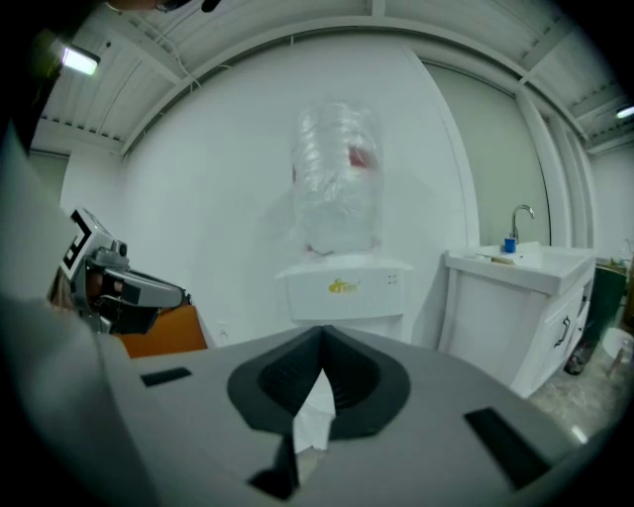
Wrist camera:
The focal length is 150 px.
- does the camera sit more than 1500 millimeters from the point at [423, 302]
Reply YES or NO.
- NO
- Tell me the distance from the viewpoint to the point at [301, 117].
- 348 millimeters
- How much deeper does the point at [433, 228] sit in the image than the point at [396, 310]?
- 323 millimeters
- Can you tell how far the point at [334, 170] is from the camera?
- 303 millimeters
